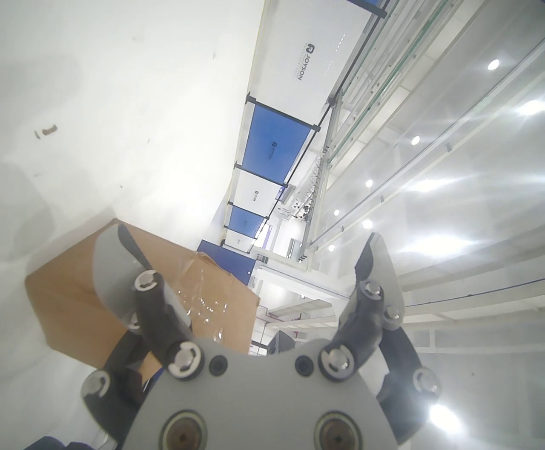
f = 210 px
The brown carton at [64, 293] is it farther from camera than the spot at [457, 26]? No
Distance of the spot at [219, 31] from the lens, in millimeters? 216 mm
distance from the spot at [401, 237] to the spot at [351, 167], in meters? 2.493 m
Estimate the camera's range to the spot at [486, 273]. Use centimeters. 369.6 cm
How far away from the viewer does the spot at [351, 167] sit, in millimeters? 6167 mm
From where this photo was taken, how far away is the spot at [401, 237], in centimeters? 504.7 cm
